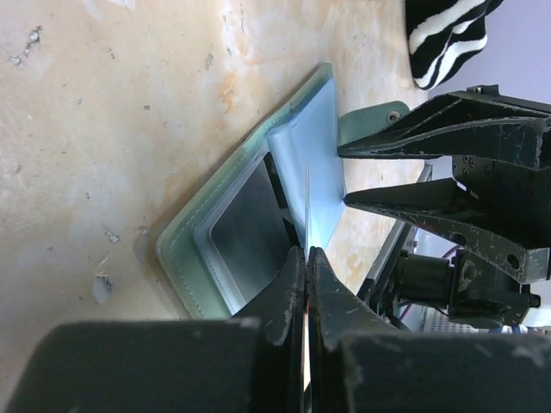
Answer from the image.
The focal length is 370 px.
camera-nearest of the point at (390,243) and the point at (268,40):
the point at (268,40)
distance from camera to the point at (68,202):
10 cm
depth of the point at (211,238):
13 cm
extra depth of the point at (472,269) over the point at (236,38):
24 cm
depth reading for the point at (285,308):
8 cm
